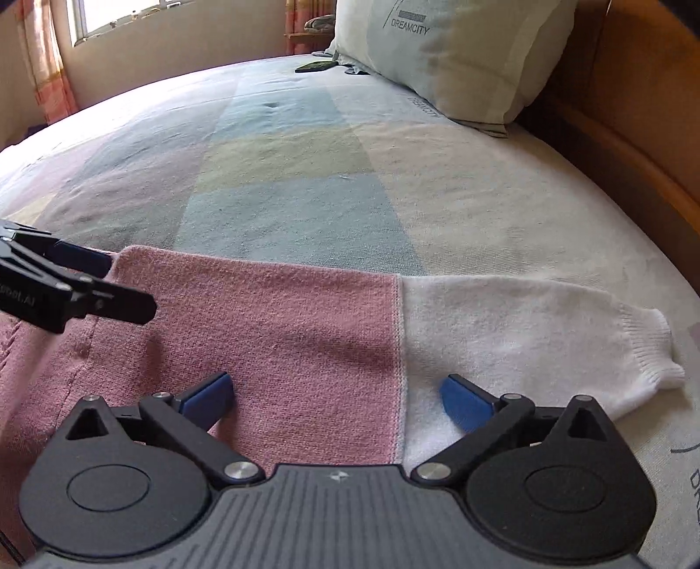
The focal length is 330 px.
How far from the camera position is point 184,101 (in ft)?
1.753

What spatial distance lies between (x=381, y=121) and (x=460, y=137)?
10.2 cm

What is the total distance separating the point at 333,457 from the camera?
120 millimetres

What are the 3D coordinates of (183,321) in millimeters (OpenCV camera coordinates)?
(-86, 11, 164)

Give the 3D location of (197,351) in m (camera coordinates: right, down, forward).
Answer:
(-0.072, 0.026, 0.153)

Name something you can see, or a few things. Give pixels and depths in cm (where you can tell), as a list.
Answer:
- ribbed cuff [652, 350]
- pastel patchwork sheet [280, 174]: 27.8 cm
- pink knit sweater [280, 332]: 16.2 cm

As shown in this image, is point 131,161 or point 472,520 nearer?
point 472,520

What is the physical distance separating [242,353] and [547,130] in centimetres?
51.4

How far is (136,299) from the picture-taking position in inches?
5.10

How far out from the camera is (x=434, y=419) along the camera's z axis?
0.428ft

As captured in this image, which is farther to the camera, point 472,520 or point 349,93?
point 349,93

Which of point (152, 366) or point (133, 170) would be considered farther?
point (133, 170)

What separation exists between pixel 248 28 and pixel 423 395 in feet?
7.611

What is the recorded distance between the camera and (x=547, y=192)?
0.272 meters

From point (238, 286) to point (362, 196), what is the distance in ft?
0.419

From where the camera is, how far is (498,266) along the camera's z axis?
197mm

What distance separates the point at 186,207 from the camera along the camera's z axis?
248 millimetres

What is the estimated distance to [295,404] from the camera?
0.136 m
